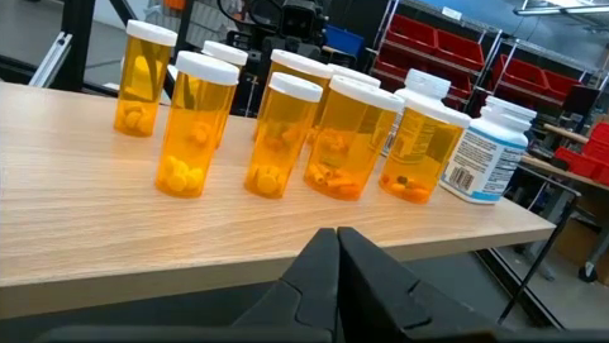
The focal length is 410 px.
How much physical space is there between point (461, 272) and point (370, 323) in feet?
1.72

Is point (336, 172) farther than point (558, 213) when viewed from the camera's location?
No

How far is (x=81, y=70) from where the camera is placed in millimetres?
702

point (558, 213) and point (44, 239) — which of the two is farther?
point (558, 213)

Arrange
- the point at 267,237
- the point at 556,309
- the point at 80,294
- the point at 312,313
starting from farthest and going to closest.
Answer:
the point at 556,309, the point at 267,237, the point at 80,294, the point at 312,313

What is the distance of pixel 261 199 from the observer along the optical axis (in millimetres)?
214

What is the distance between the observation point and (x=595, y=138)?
2584 millimetres

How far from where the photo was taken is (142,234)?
151 mm

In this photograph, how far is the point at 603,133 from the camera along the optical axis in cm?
255.7

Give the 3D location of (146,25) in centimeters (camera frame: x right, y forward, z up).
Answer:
(-8.7, 22.1, 7.9)

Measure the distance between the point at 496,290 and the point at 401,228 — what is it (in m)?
0.37

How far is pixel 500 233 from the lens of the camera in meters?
0.29

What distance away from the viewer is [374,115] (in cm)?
23.0

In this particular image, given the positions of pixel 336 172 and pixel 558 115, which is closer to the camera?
pixel 336 172

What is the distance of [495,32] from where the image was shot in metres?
3.98

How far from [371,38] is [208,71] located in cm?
414.1

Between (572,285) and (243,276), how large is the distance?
3328 millimetres

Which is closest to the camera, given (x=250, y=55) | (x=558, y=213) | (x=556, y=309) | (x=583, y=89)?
(x=250, y=55)

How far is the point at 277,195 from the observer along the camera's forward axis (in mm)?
220

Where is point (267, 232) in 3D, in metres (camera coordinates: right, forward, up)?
(-0.017, 0.183, -0.027)

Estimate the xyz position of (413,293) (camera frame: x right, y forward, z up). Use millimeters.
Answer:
(18, 69, -20)

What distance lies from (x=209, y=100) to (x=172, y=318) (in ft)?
0.69

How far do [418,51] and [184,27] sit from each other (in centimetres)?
206.9
